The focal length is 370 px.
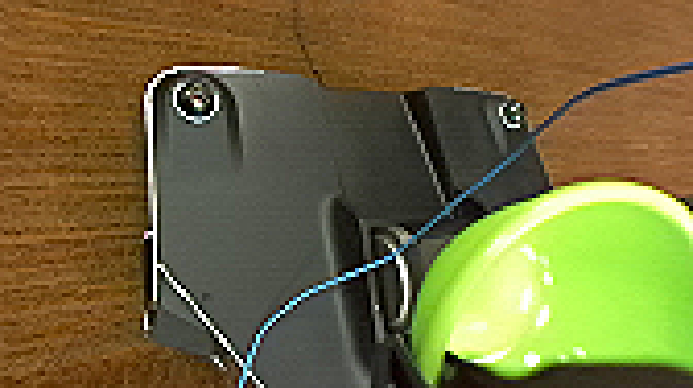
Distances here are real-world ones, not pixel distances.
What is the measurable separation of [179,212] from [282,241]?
120 mm

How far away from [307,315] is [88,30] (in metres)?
0.616

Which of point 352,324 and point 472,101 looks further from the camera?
point 472,101

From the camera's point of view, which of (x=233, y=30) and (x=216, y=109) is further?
(x=233, y=30)

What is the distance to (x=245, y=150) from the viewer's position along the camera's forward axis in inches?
18.62

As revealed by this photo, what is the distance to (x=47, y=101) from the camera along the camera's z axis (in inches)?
23.33

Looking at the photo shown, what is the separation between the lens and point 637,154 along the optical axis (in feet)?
3.621

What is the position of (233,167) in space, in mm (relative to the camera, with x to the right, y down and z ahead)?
(-139, -33, 460)

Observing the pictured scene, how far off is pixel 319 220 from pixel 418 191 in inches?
7.88

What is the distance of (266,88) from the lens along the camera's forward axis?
51.8 cm

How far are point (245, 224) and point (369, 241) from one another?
14.6 cm

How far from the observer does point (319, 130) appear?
52.1 centimetres

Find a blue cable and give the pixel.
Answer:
(451,204)

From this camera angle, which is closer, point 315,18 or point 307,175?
point 307,175

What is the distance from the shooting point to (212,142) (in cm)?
46.2

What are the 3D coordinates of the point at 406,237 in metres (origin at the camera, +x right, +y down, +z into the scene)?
(0.065, 0.047, 0.407)

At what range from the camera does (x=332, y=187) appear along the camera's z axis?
49.3 cm

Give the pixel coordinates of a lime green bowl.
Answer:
(563,282)

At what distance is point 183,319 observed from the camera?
42.1 centimetres
